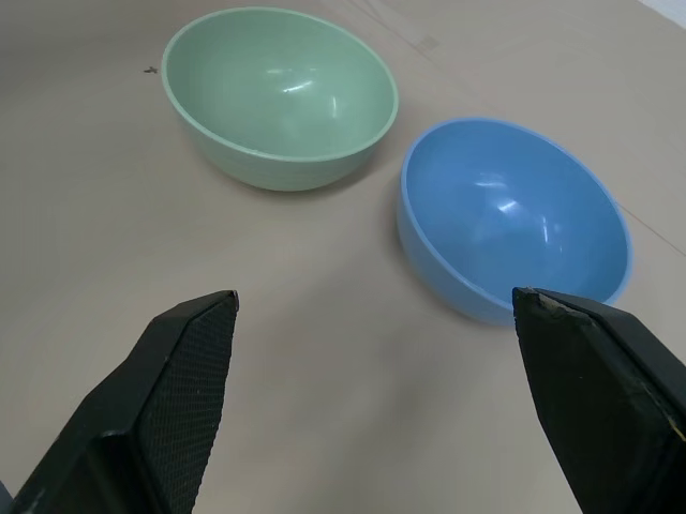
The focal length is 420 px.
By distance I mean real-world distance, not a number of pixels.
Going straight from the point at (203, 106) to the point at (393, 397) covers 0.204 metres.
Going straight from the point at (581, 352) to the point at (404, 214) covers 0.149 metres.
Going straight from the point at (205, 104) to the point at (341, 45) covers 0.101 metres.
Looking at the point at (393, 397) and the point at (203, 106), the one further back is the point at (203, 106).
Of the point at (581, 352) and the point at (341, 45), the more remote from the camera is the point at (341, 45).
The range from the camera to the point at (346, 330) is 0.229 metres.
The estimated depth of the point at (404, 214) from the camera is 0.215 metres.
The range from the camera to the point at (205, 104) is 0.262 metres.
